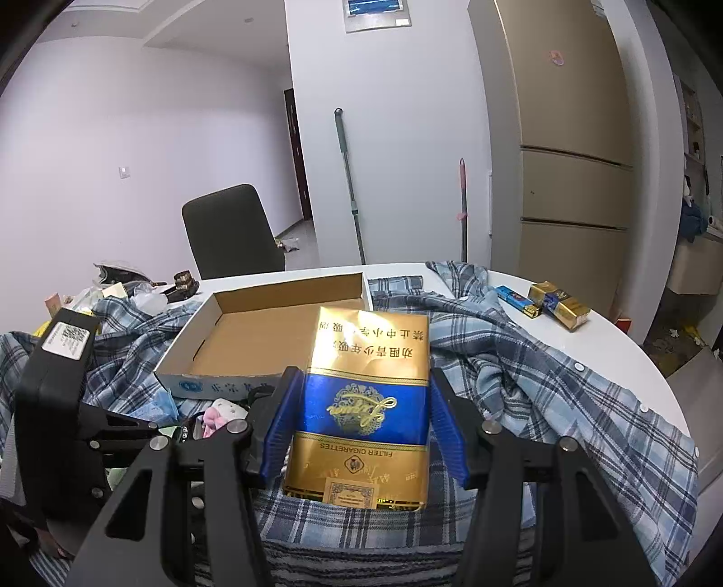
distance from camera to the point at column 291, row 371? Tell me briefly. About 10.8 cm from the camera.
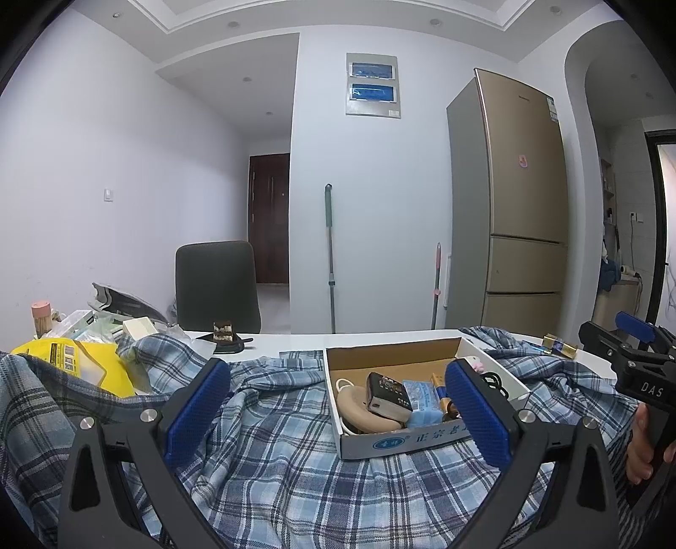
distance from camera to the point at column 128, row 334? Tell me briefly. About 31.4 cm from the camera.
